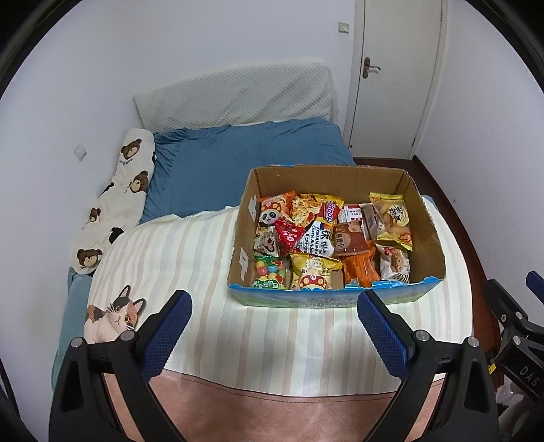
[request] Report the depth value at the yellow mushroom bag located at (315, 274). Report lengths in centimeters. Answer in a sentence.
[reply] The yellow mushroom bag located at (315, 274) is at a depth of 33.9 cm.
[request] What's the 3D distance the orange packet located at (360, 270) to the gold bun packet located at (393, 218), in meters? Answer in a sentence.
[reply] The gold bun packet located at (393, 218) lies at a distance from the orange packet located at (360, 270) of about 0.118 m.
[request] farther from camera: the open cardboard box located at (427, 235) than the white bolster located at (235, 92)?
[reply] No
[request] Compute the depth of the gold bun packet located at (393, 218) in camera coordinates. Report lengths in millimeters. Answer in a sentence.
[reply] The distance from the camera to the gold bun packet located at (393, 218) is 342 mm.
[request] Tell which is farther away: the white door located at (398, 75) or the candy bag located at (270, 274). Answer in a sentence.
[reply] Between the white door located at (398, 75) and the candy bag located at (270, 274), the greater distance from the camera belongs to the white door.
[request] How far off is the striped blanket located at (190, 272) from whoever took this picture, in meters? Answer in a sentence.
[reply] The z-distance from the camera to the striped blanket located at (190, 272) is 0.388 m.
